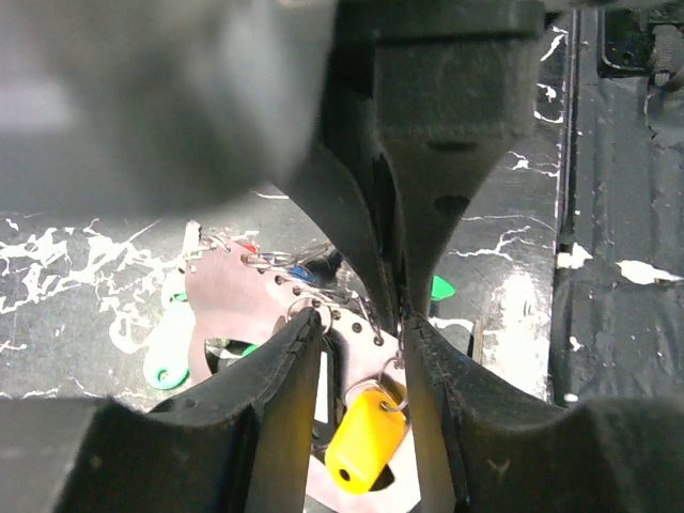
Input: Now determine: pixel (189, 289) or pixel (352, 367), which is farther from the camera?
Output: Pixel (189, 289)
Input: Pixel (135, 253) — depth? No need to be exact. Write numbers in words.
Output: Two hundred fifty-nine millimetres
Input: How far apart, point to point, are pixel (189, 289) and pixel (135, 253)? No need to be exact. Write numbers in words.
Output: Sixty-seven millimetres
